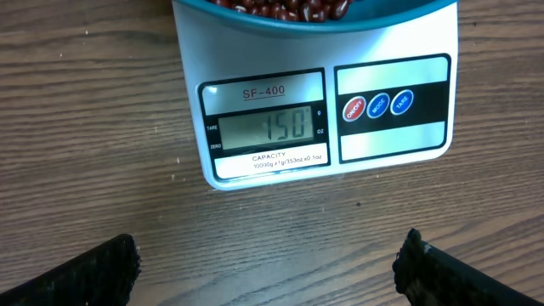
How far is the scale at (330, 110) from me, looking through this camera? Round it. 16 cm.
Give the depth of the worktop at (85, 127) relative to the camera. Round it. Around 16 cm.
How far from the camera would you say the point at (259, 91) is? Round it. Around 15 cm.
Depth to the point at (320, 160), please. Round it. Estimated at 16 cm.
